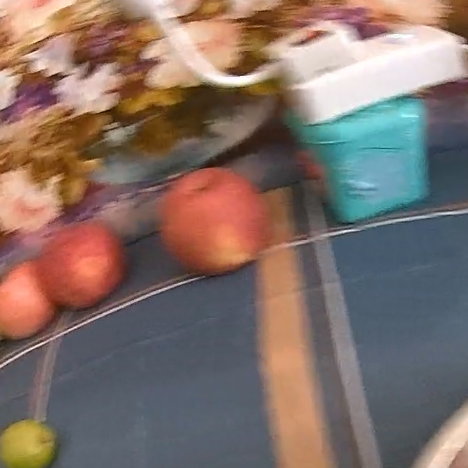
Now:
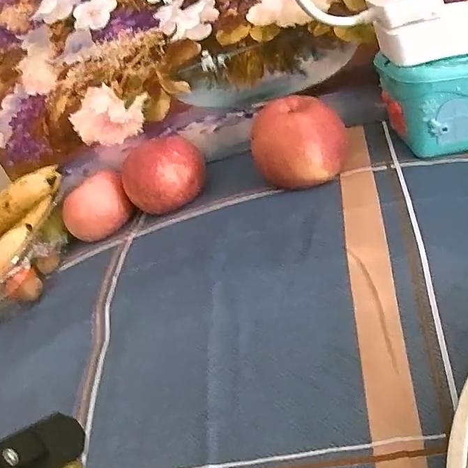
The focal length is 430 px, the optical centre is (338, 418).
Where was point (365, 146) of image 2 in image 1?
[285, 215]
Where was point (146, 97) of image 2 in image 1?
[60, 178]
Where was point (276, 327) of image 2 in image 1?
[199, 449]
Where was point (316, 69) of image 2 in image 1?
[231, 129]
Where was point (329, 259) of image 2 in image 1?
[249, 365]
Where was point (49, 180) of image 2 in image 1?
out of view
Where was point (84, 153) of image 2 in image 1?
[7, 242]
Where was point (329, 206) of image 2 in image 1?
[248, 297]
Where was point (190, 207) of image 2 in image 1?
[112, 299]
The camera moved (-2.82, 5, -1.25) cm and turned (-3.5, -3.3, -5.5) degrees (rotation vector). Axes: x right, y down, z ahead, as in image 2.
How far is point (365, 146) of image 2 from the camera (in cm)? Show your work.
Same point in image 1: (285, 215)
Lens distortion: too large to triangulate
Depth: about 31.1 cm
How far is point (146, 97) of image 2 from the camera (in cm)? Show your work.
Same point in image 1: (60, 178)
Lens distortion: too large to triangulate
Depth: about 28.1 cm
